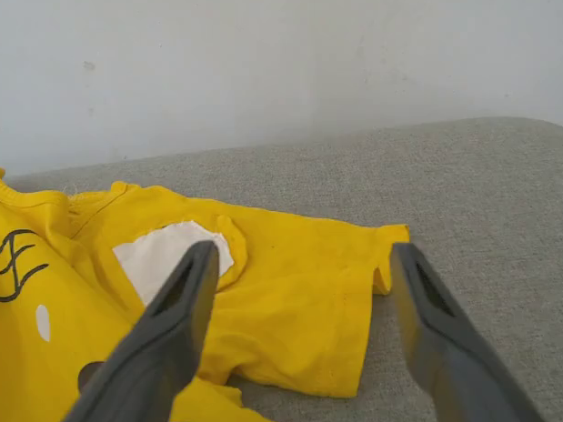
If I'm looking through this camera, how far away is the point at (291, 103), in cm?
46.3 cm
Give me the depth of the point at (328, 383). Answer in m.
0.193 m
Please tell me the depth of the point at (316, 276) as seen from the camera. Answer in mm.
224 mm
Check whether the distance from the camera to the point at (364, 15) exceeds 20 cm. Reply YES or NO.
YES
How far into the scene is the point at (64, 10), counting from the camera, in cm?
39.4 cm
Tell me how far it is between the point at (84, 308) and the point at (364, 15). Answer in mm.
338 mm
